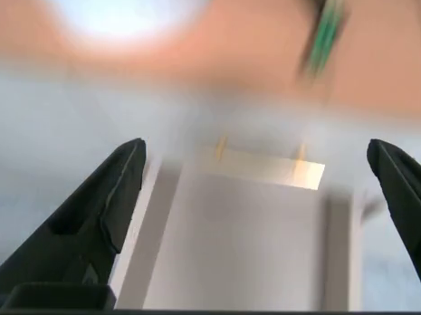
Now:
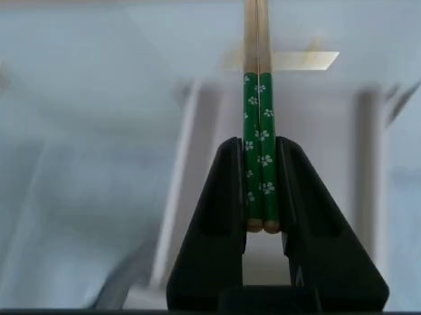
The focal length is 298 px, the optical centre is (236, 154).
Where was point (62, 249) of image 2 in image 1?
out of view
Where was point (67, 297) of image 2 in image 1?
out of view
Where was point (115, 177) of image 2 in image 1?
hidden
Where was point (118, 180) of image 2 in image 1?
hidden
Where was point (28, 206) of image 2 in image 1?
out of view
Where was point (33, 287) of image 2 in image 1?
out of view
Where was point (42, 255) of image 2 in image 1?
out of view
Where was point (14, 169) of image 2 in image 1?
out of view
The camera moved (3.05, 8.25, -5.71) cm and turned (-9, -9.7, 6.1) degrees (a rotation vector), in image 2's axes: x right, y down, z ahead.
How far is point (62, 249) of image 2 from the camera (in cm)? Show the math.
Same point in image 1: out of view, so can't triangulate
Depth by eye ≈ 110.3 cm
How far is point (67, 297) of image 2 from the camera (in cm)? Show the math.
Same point in image 1: out of view, so can't triangulate
Depth by eye ≈ 105.1 cm
